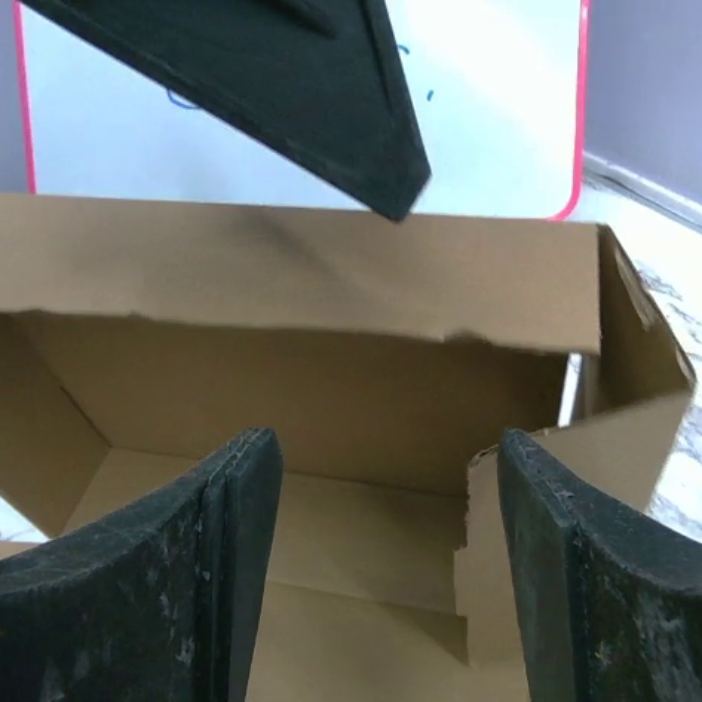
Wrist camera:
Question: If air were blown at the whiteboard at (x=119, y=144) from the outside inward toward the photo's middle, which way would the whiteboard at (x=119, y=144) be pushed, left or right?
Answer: right

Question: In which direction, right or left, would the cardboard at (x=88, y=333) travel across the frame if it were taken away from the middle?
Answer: left

